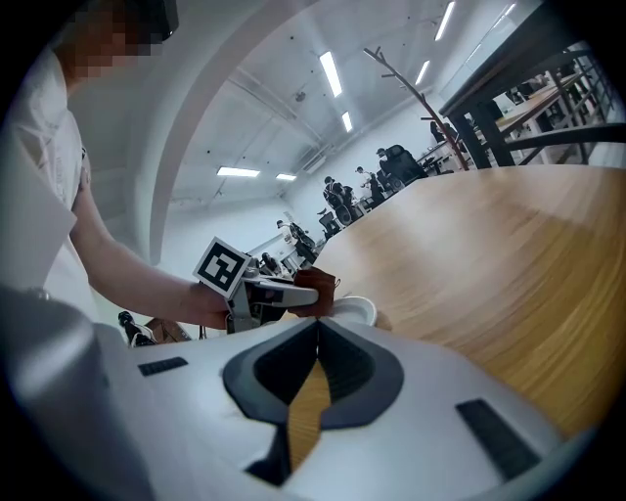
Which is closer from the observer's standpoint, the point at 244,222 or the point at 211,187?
the point at 211,187

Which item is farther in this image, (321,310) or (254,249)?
(254,249)

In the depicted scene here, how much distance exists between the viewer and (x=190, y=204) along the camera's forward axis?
274.1 centimetres

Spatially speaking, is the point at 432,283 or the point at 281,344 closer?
the point at 281,344

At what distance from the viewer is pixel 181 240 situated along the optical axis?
2.46 meters

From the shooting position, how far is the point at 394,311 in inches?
7.27

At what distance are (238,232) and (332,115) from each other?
406.8 cm

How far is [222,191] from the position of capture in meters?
3.27

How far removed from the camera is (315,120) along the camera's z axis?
3.14m

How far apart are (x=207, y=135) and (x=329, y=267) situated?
2.97m

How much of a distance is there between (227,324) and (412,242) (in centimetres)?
39.4

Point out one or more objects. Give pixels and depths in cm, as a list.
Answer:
- plate (359, 310): 22.6 cm
- cloth (320, 285): 24.2 cm

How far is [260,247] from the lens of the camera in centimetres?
394.9

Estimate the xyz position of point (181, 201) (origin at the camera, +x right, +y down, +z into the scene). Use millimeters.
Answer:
(-2850, -1054, 2449)

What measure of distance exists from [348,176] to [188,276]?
5.00 metres

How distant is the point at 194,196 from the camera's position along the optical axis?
8.794 feet

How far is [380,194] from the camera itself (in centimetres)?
405.2

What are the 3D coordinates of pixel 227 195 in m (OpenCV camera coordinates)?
(-2.349, -1.483, 3.515)
